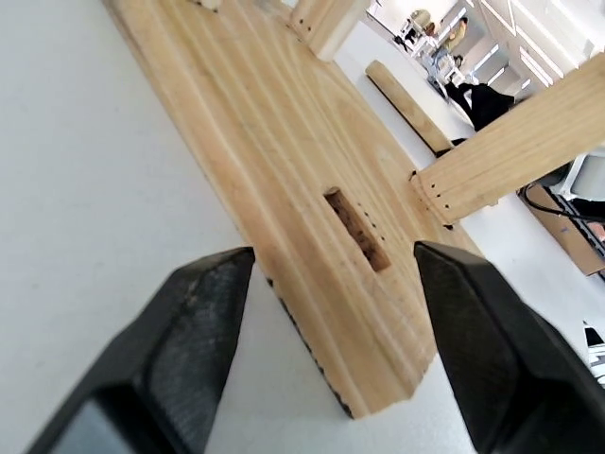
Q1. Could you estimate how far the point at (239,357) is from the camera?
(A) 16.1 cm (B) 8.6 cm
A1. (B)

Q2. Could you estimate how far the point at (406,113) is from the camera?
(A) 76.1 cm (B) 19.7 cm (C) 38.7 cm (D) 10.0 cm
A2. (C)

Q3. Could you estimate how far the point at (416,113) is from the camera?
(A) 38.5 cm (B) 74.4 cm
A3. (A)

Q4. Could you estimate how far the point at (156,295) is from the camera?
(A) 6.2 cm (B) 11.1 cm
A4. (A)

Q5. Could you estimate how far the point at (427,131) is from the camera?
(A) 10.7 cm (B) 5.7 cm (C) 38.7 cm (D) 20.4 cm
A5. (C)

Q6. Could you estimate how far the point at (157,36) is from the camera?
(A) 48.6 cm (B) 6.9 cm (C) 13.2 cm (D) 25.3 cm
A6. (C)

